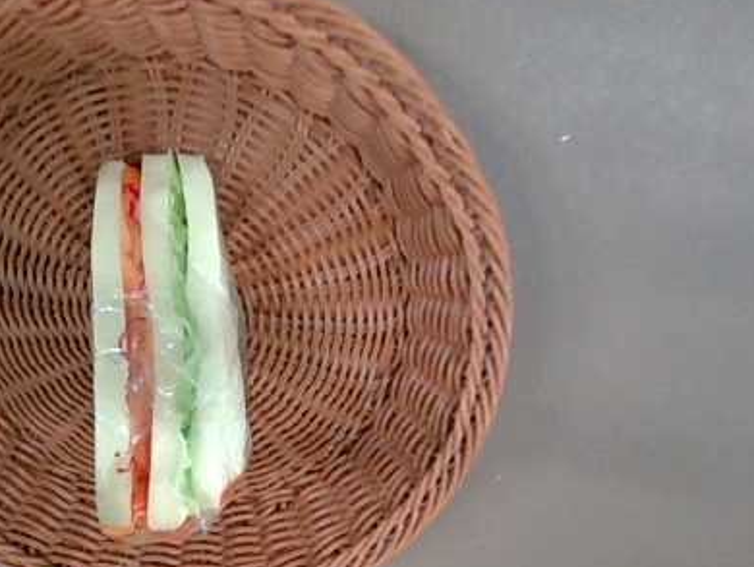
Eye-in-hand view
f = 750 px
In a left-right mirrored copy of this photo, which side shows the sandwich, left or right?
right

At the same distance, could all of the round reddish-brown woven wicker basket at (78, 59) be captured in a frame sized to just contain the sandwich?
no

